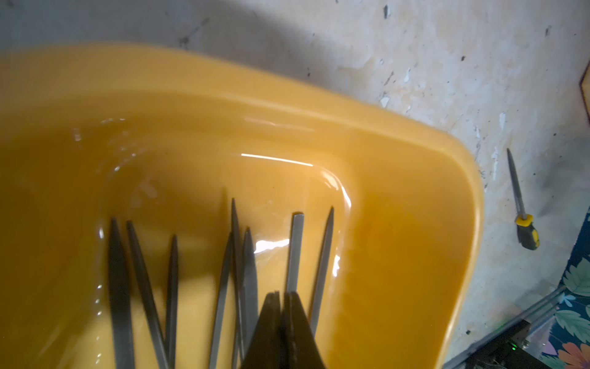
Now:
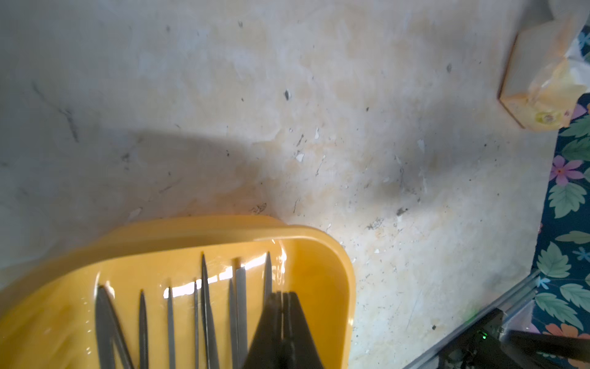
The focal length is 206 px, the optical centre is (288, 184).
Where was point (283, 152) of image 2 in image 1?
[369, 90]
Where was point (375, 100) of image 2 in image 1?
[473, 49]
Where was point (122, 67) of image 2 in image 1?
out of view
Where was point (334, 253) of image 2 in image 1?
[469, 213]
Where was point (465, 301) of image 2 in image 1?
[499, 308]
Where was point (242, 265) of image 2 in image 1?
[300, 223]
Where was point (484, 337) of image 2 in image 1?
[513, 348]
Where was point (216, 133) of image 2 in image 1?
[300, 39]
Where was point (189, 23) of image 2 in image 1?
out of view
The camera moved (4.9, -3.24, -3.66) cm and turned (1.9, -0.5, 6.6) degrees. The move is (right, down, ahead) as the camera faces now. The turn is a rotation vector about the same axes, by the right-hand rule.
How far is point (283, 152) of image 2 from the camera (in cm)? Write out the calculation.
Same point in image 1: (369, 90)
Lens distortion: small
Without the rotation = (369, 90) rotated by (-1.9, 0.5, -6.6) degrees = (359, 89)
Disparity in x = 359 - 283 = 76 px
Pixels from centre = 359 - 288 = 71 px
Depth = (focal length × move right - pixels from centre × move ahead) / disparity = (206 × 4.9 - 71 × (-3.66)) / 76 = (1009.4 - (-259.86)) / 76 = 1269.26 / 76 = 16.7 cm
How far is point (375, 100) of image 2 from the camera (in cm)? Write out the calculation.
Same point in image 1: (473, 49)
Lens distortion: small, but non-square pixels can throw off triangulation
Estimated depth ≈ 19.9 cm
